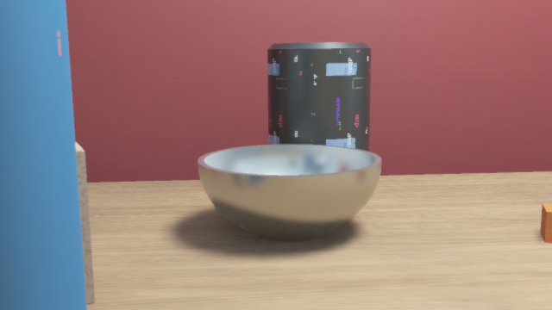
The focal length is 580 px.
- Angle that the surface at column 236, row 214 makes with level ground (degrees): 52°
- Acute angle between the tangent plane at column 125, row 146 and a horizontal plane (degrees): 90°
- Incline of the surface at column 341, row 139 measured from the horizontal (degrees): 90°
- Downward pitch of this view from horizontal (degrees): 10°
